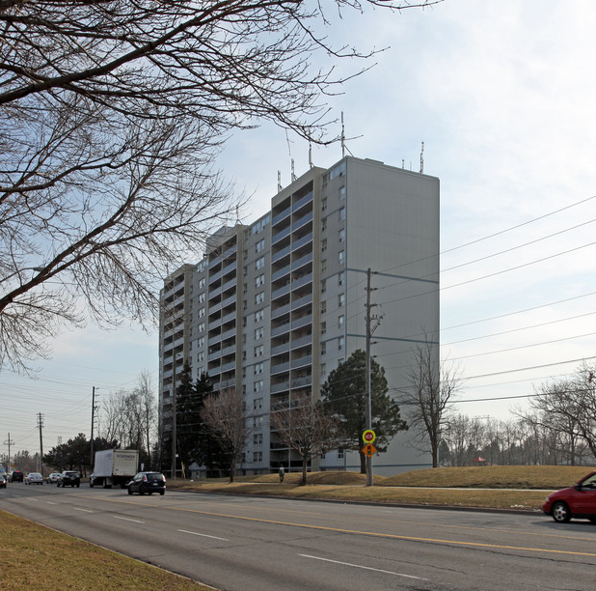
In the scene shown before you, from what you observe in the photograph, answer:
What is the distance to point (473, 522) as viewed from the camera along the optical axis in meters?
19.1

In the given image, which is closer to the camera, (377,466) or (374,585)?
(374,585)

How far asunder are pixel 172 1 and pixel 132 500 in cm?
3192

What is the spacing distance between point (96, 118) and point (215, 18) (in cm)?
284

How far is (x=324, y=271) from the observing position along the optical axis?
2839 inches

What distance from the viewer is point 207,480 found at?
2664 inches

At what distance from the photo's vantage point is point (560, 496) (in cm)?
1884

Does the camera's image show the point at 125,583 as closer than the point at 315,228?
Yes

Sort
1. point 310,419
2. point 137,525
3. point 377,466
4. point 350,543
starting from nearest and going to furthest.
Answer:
point 350,543 < point 137,525 < point 310,419 < point 377,466

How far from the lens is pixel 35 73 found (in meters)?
7.17

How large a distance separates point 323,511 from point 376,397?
2903 centimetres

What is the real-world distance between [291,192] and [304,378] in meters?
21.8

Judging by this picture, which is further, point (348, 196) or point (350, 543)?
point (348, 196)

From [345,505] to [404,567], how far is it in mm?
18335

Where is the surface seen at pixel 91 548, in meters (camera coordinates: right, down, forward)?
(-4.16, 5.08, 13.61)

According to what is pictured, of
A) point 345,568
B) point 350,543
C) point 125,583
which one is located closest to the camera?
point 125,583

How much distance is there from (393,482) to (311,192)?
130ft

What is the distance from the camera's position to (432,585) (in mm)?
9769

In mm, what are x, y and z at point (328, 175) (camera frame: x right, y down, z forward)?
(3293, -12999, 73074)

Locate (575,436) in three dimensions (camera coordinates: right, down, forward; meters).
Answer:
(23.97, 12.21, 58.10)

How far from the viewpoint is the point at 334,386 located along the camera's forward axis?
5489 centimetres

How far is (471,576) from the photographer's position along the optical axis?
1029 cm

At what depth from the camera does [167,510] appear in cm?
2643
